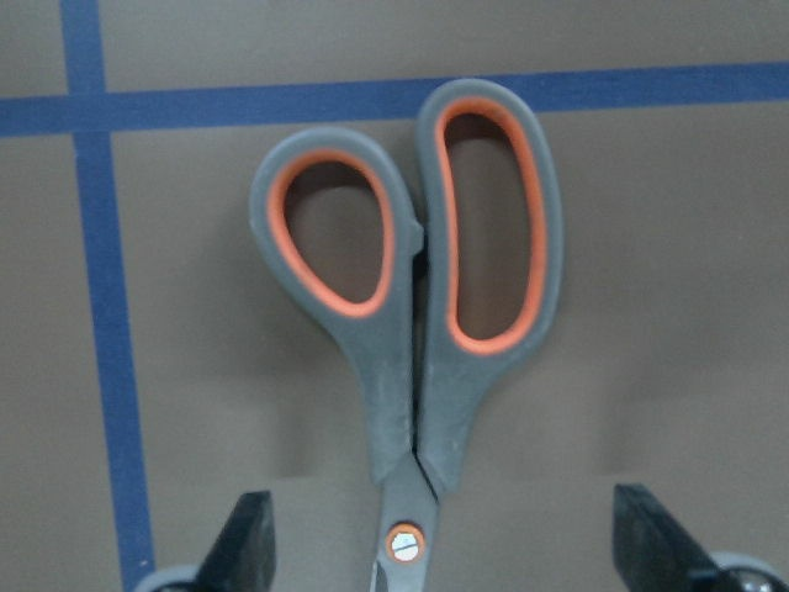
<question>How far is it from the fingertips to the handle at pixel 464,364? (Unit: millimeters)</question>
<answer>44 millimeters</answer>
